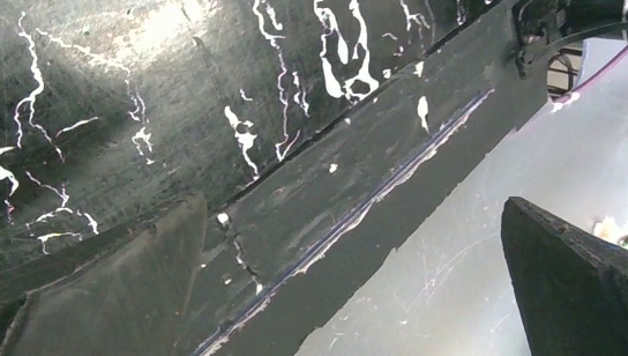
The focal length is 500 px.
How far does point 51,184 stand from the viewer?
0.206 meters

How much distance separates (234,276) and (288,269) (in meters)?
0.036

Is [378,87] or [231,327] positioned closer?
[231,327]

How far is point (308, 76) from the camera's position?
276 mm

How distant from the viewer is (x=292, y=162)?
28.9cm

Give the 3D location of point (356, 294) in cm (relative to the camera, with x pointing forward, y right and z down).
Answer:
(35.5, 3.0, 8.1)

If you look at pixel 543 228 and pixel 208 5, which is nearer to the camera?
pixel 543 228

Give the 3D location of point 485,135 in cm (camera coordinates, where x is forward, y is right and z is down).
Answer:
(41.6, 14.7, -3.6)

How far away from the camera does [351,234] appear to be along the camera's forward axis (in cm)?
33.3

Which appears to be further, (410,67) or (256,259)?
(410,67)

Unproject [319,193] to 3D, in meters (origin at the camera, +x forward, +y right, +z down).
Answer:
(0.308, 0.004, 0.009)

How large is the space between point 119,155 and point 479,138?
0.294 m

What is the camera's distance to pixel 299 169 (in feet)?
0.960

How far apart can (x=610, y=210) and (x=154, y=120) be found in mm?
718

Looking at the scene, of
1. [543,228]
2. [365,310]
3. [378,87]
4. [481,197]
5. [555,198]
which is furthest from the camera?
[555,198]

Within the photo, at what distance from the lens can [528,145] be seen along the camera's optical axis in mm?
479

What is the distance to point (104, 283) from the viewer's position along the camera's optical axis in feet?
0.314

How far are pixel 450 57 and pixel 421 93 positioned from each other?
4.0 cm

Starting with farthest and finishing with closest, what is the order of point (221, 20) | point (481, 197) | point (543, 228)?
point (481, 197) > point (221, 20) > point (543, 228)

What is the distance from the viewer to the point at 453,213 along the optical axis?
414mm

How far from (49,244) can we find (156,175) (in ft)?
0.164

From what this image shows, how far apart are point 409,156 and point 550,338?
9.94 inches

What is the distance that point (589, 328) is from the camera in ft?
0.298
